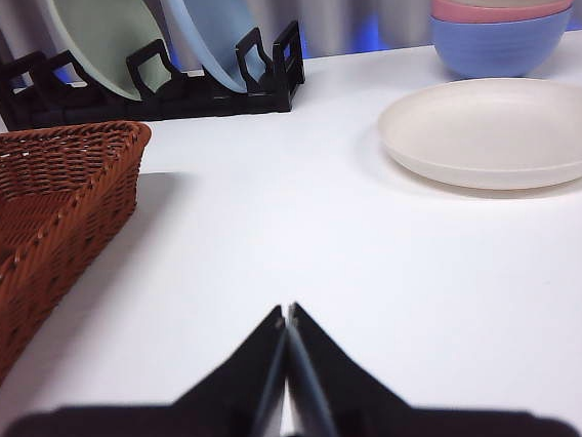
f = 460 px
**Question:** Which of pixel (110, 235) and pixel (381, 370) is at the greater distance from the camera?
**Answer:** pixel (110, 235)

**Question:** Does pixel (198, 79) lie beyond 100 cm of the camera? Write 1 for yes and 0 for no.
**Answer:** 0

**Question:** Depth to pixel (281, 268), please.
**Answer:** 31.7 cm

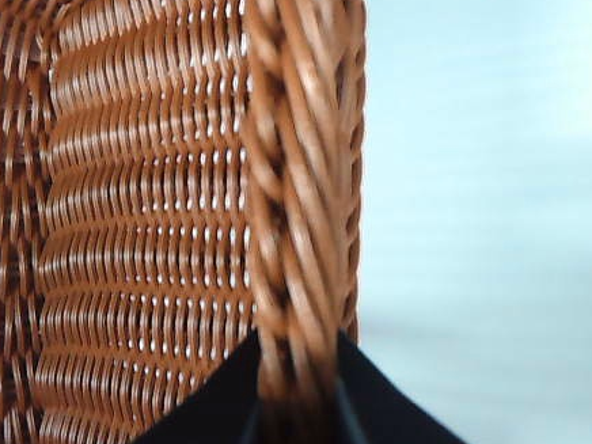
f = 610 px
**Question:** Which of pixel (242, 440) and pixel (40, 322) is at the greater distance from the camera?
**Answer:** pixel (40, 322)

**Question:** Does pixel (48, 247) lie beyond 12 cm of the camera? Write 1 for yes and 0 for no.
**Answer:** 1

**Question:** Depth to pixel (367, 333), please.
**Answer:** 30.0 cm

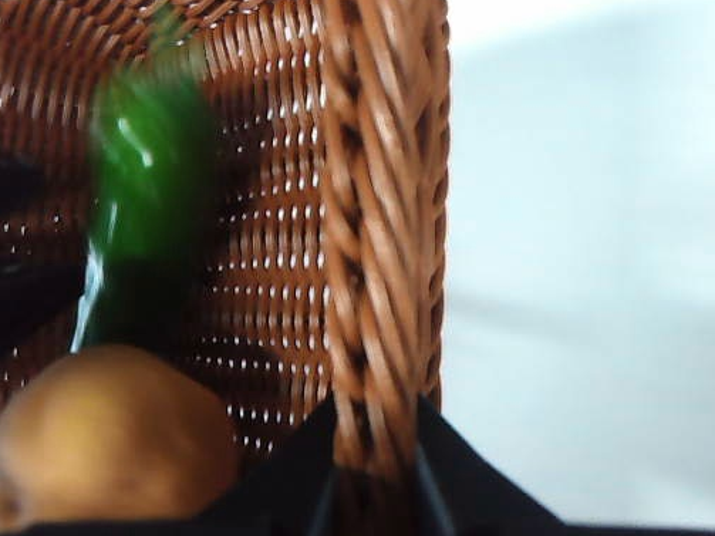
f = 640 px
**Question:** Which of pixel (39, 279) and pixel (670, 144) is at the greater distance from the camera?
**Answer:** pixel (670, 144)

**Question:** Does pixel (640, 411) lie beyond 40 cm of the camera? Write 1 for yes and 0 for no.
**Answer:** 0

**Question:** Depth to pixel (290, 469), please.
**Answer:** 9.3 cm

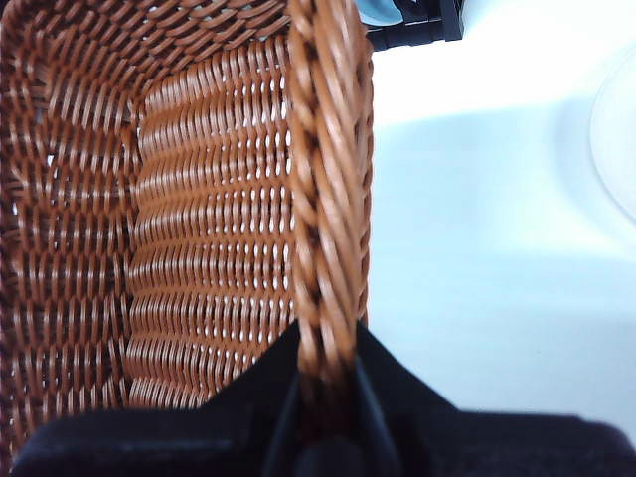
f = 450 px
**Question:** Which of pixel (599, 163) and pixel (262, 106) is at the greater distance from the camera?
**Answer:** pixel (599, 163)

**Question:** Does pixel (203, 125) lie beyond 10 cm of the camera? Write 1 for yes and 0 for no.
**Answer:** 1

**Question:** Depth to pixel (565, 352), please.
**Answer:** 28.4 cm

